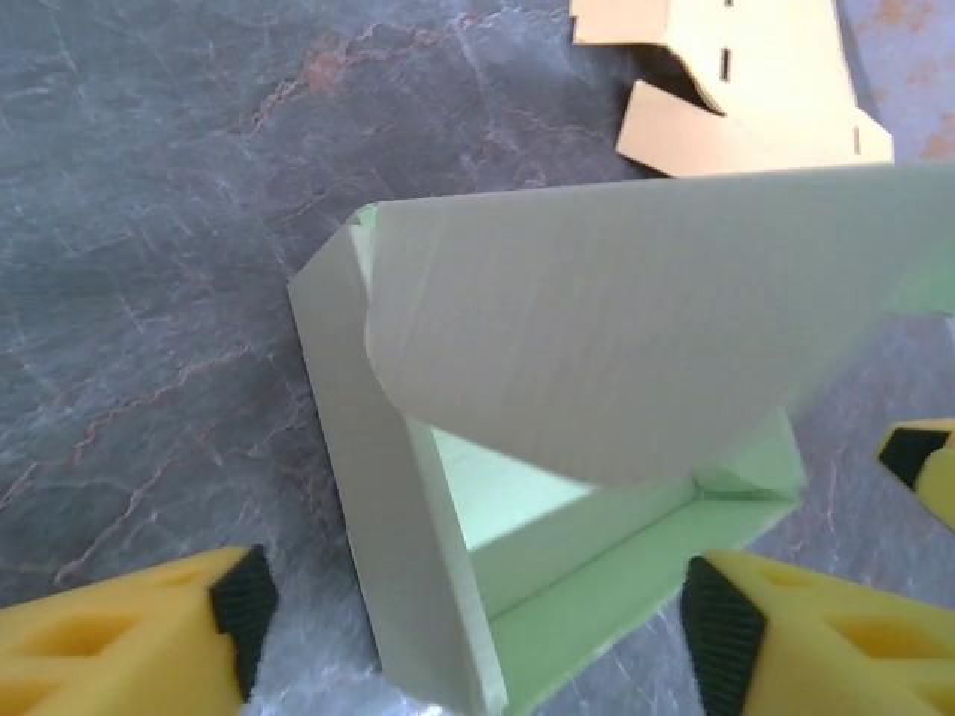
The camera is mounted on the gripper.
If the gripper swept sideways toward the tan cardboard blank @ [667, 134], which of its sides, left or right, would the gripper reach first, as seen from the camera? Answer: left
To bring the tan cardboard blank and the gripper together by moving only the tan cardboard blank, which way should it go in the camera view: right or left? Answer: left
